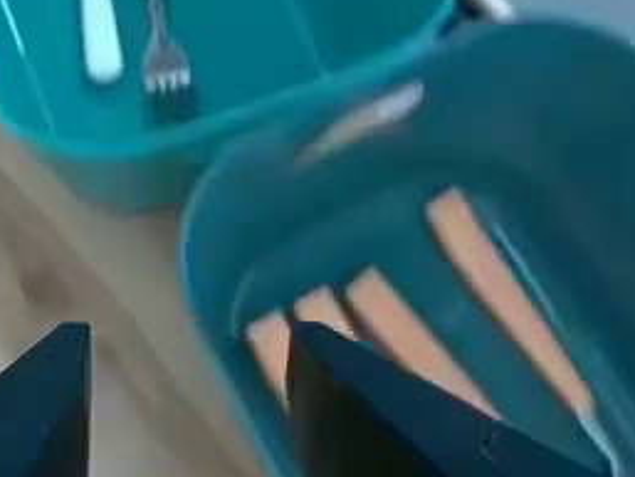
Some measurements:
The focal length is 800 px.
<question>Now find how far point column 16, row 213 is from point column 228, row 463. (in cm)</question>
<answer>15.3</answer>
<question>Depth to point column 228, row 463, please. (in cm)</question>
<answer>35.6</answer>
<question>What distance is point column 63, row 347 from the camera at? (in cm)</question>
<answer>9.2</answer>
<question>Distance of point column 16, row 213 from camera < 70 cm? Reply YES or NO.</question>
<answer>YES.</answer>
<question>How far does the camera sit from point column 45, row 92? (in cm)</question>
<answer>38.6</answer>
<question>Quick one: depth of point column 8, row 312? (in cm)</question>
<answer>35.5</answer>
